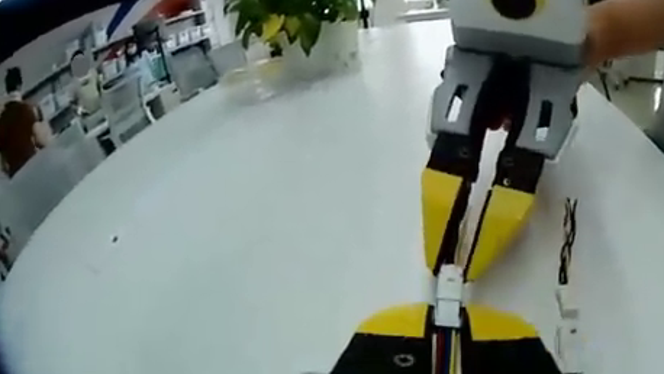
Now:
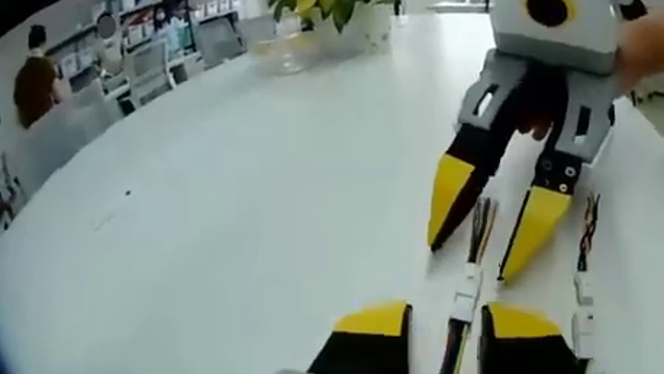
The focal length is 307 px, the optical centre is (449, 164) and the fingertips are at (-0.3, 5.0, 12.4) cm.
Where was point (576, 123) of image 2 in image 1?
[537, 120]
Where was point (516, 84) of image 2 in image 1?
[484, 82]
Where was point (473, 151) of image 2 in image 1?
[455, 160]
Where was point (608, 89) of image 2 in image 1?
[575, 80]
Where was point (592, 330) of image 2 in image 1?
[577, 340]
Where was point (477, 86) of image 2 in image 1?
[443, 87]
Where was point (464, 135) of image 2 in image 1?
[442, 144]
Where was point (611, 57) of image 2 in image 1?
[580, 47]
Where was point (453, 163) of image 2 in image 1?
[437, 177]
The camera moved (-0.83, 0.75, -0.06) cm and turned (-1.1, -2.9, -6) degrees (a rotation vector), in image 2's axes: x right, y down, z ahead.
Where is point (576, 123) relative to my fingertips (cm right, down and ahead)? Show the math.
Same point in image 1: (537, 120)
Lens distortion: too large to triangulate
Depth: about 16.0 cm
Right of the camera: about 7.1 cm
Down from the camera: about -2.3 cm
Offset = (right, down, depth) - fingertips = (7.1, -2.3, 16.0) - (-0.3, 5.0, 12.4) = (7.4, -7.3, 3.6) cm
If I closed now, would that point be between the fingertips? no
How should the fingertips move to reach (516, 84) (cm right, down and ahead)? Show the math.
Same point in image 1: (484, 82)
Lens distortion: too large to triangulate
Depth: about 17.7 cm
Right of the camera: about 4.0 cm
Down from the camera: about -4.8 cm
Offset = (right, down, depth) - fingertips = (4.0, -4.8, 17.7) - (-0.3, 5.0, 12.4) = (4.3, -9.8, 5.3) cm
If I closed now, would that point be between the fingertips? no
